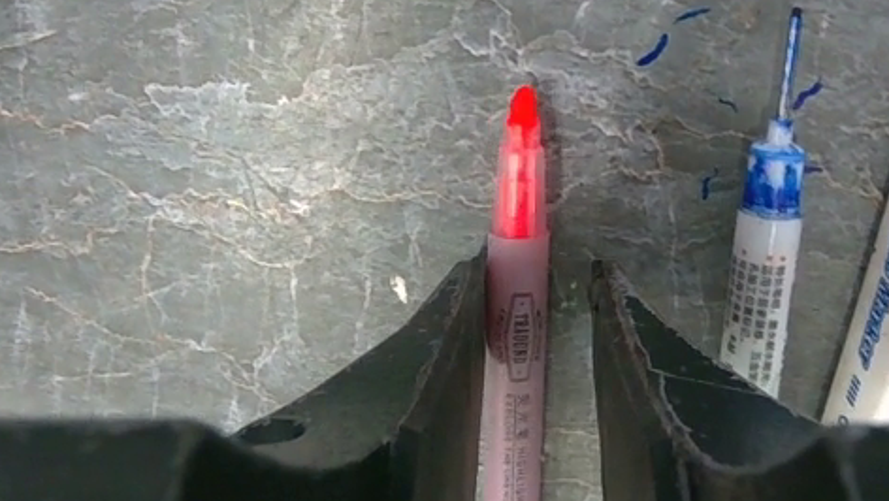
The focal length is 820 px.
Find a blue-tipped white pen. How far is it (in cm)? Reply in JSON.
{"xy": [776, 162], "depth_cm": 13.7}
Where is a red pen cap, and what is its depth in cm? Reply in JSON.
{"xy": [520, 164], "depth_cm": 14.1}
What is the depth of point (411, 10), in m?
0.14
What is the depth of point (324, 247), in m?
0.16
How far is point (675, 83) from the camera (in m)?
0.14
